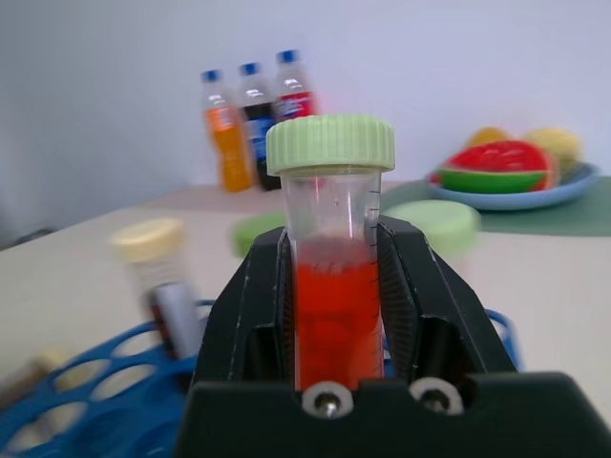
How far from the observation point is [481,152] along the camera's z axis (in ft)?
1.614

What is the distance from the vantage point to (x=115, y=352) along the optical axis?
0.740 ft

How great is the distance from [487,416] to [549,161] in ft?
1.499

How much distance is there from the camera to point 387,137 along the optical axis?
8.4 cm

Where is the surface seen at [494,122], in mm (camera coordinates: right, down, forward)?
(282, -156, 554)

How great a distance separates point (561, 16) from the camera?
469mm

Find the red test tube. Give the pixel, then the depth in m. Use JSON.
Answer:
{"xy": [334, 304], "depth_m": 0.092}

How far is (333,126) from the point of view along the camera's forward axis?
0.256 ft

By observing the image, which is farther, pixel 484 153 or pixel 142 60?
pixel 142 60

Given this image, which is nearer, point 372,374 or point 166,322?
point 372,374

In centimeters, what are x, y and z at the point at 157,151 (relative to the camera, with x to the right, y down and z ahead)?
(-37.6, -19.9, 97.0)

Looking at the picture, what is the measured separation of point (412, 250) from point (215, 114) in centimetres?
74.3

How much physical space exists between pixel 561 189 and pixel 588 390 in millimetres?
271

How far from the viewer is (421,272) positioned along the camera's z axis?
72mm

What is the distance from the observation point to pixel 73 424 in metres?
0.167

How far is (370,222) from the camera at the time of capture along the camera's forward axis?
0.297ft

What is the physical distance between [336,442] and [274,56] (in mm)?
742

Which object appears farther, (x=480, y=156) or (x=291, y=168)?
(x=480, y=156)
